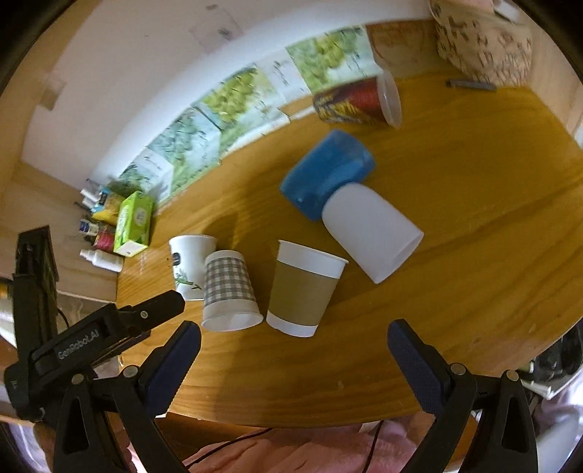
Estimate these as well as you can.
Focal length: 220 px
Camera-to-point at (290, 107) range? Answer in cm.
35.3 centimeters
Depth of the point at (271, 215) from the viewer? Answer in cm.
30.3 centimeters
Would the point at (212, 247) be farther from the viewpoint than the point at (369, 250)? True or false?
true
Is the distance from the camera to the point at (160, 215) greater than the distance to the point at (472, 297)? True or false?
true
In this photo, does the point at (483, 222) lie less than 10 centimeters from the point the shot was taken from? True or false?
false
